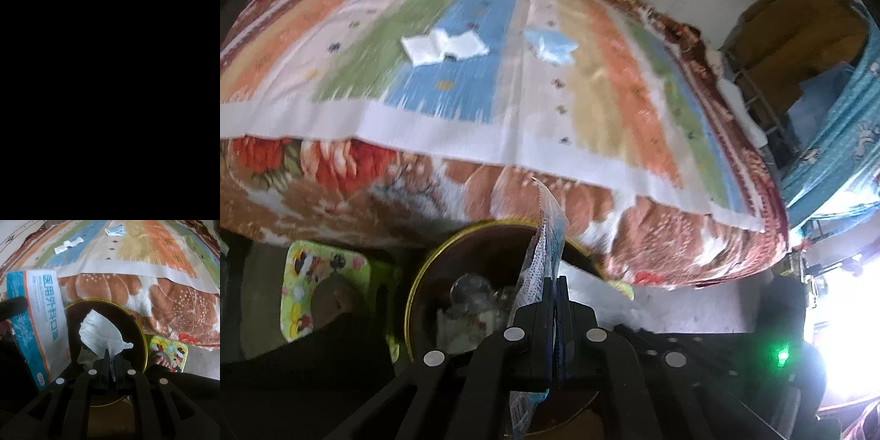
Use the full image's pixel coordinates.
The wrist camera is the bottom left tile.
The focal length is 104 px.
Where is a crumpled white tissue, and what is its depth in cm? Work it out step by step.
Pixel: (102, 335)
Edges: (91, 350), (114, 325)
Apparent span = sqrt((114 - 91)^2 + (350 - 325)^2) = 34 px
Actual span: about 4.3 cm
Depth = focal length * actual span / apparent span = 104 * 4.3 / 34 = 13.2 cm
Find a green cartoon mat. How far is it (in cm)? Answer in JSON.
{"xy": [171, 352], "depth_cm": 41.9}
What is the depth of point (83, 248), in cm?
24.0
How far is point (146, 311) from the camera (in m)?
0.227
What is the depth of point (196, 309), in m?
0.180
